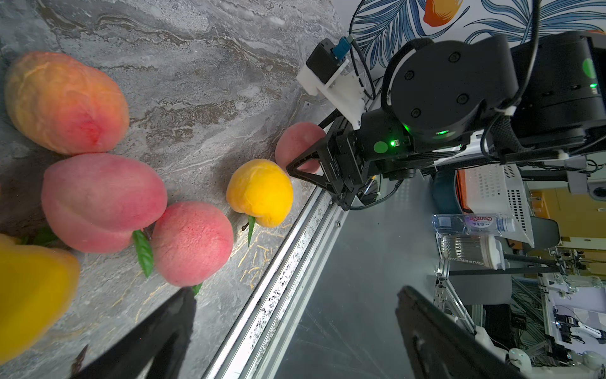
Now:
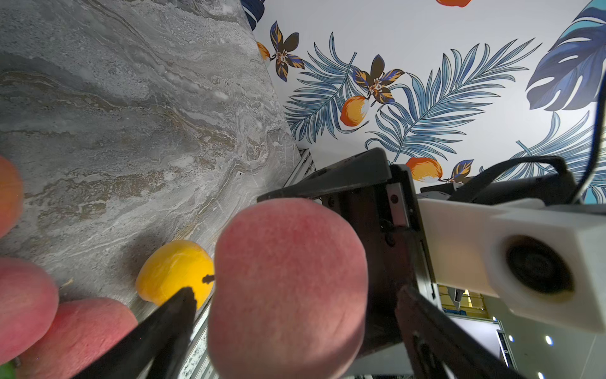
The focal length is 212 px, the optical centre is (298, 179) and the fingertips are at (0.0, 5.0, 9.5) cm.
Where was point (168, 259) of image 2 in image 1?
[247, 172]
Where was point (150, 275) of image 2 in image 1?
[235, 185]
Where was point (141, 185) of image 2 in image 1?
[217, 114]
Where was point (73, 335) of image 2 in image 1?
[181, 220]
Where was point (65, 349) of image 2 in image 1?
[177, 230]
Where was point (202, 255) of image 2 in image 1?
[278, 169]
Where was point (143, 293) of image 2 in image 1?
[232, 202]
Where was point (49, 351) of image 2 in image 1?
[167, 230]
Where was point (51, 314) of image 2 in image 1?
[162, 200]
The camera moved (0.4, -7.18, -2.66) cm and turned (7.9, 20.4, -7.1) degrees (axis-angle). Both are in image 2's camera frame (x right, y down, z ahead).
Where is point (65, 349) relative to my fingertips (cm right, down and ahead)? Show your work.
Match in image 1: (177, 230)
Lens distortion: small
With the camera's turn undone = (177, 230) rotated by (-7.9, -20.4, 7.1) degrees = (22, 260)
Parallax in y = 260 - 349 = -89 px
Pixels from centre = 260 - 179 = 81 px
Depth = (focal length * move down - pixels from centre * move ahead) / parallax = (212 * (-7.18) - 81 * (-2.66)) / (-89) = (-1522.16 - (-215.46)) / (-89) = -1306.7 / (-89) = 14.7 cm
Right of the camera: about -16.1 cm
Down from the camera: about 11.1 cm
Offset = (right, down, depth) - fingertips = (-16.1, 11.1, 14.7) - (0.0, 5.0, 9.5) = (-16.1, 6.1, 5.2) cm
Between the fingers? no
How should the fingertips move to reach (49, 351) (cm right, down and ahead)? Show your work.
Match in image 1: (167, 230)
Lens distortion: small
With the camera's turn undone = (167, 230) rotated by (-7.9, -20.4, 7.1) degrees = (2, 260)
Parallax in y = 260 - 351 = -91 px
Pixels from centre = 260 - 179 = 81 px
Depth = (focal length * move down - pixels from centre * move ahead) / parallax = (212 * (-7.18) - 81 * (-2.66)) / (-91) = (-1522.16 - (-215.46)) / (-91) = -1306.7 / (-91) = 14.4 cm
Right of the camera: about -16.9 cm
Down from the camera: about 11.0 cm
Offset = (right, down, depth) - fingertips = (-16.9, 11.0, 14.4) - (0.0, 5.0, 9.5) = (-16.9, 6.0, 4.9) cm
Between the fingers? no
